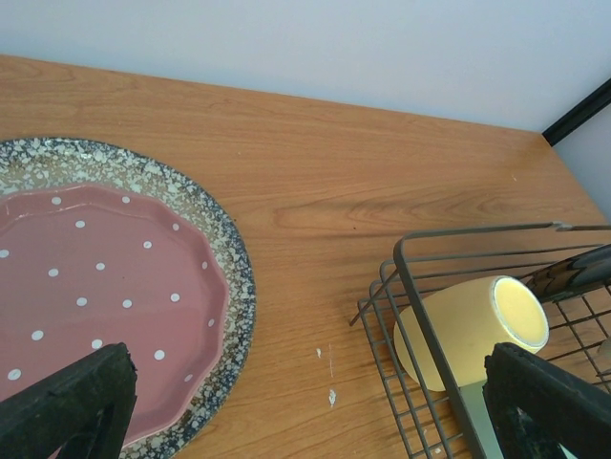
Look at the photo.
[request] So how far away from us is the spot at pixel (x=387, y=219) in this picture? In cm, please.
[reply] About 46.1 centimetres.
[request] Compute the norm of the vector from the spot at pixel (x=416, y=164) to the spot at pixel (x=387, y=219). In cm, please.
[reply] Looks like 13.6 centimetres.
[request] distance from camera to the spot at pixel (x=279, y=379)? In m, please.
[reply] The camera is 0.307 metres from the spot at pixel (x=279, y=379).
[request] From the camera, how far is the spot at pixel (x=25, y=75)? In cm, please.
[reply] Depth: 36.2 centimetres.
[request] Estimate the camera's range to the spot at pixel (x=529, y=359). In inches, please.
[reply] Estimated at 3.2 inches.
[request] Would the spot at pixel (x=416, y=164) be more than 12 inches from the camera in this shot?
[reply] Yes
